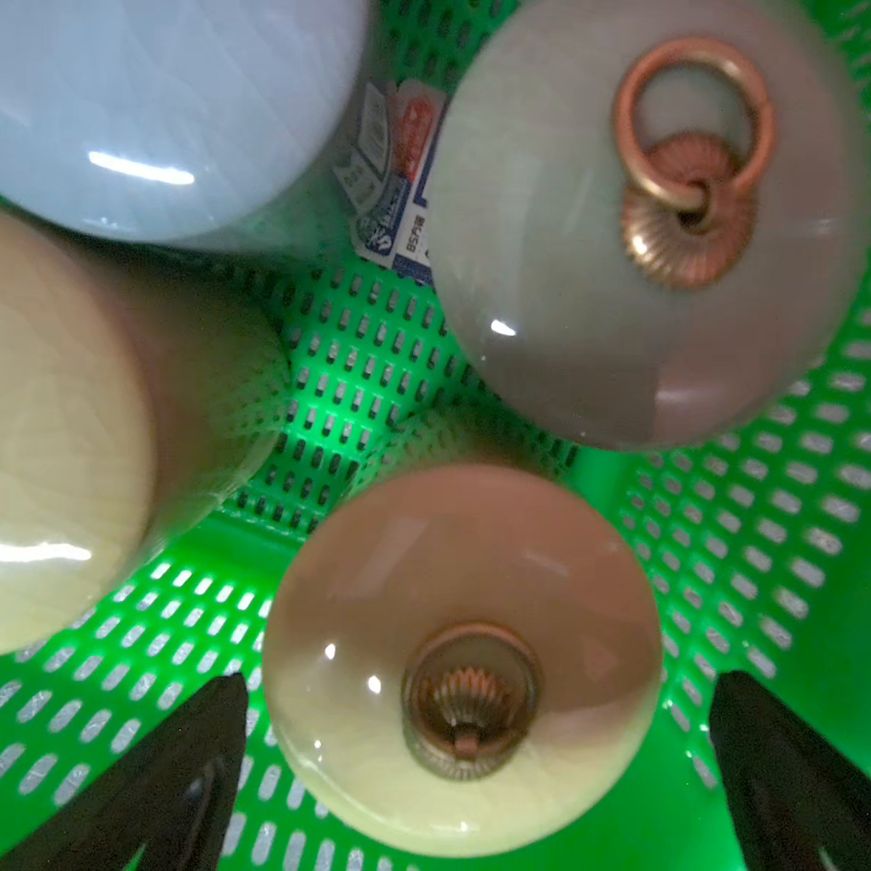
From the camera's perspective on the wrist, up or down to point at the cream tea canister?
Up
